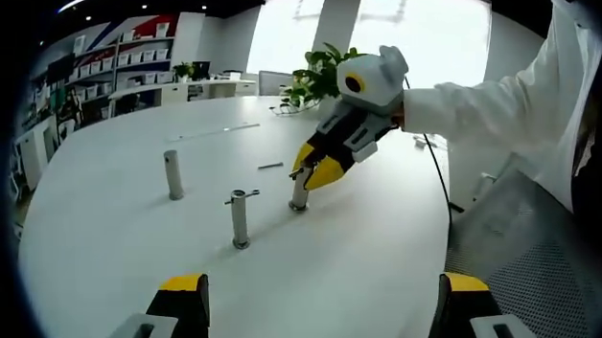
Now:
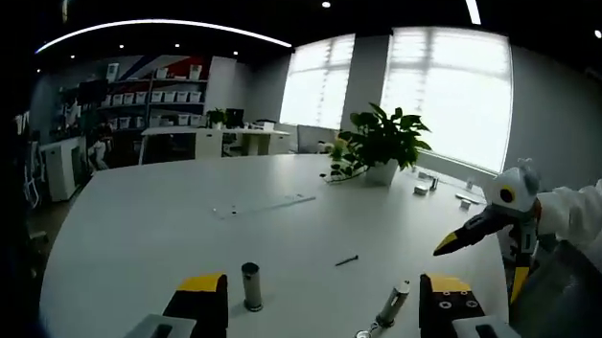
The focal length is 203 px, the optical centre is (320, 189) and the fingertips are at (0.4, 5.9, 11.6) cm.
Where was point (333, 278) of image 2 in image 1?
[253, 177]
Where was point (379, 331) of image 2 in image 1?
[292, 214]
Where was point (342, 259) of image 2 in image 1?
[265, 164]
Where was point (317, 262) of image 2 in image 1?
[242, 167]
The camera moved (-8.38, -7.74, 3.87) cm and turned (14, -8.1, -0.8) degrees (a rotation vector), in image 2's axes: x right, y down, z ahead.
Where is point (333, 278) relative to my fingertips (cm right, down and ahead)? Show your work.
Same point in image 1: (253, 177)
Lens distortion: too large to triangulate
Depth ≈ 28.9 cm
Right of the camera ≈ 2.0 cm
Down from the camera ≈ 13.6 cm
From the fingertips = (right, down, depth) - fingertips = (2.0, 13.6, 28.9) - (0.4, 5.9, 11.6) = (1.6, 7.7, 17.3) cm
Between the fingers? no
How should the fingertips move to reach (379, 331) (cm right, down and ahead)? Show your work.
Same point in image 1: (292, 214)
Lens distortion: too large to triangulate
Depth ≈ 19.6 cm
Right of the camera ≈ 7.2 cm
Down from the camera ≈ 17.5 cm
From the fingertips = (right, down, depth) - fingertips = (7.2, 17.5, 19.6) - (0.4, 5.9, 11.6) = (6.8, 11.6, 8.0) cm
Between the fingers? no
